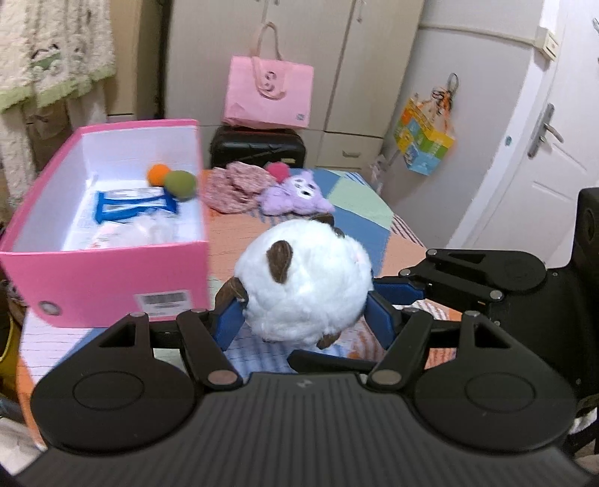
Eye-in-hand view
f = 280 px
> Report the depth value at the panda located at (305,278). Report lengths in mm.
Approximately 133 mm.
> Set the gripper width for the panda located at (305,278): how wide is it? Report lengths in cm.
I'd put it at 6.8 cm.
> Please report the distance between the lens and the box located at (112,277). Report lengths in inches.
7.3 in from the camera.
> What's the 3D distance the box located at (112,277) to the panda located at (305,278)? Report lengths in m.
Roughly 0.163 m.
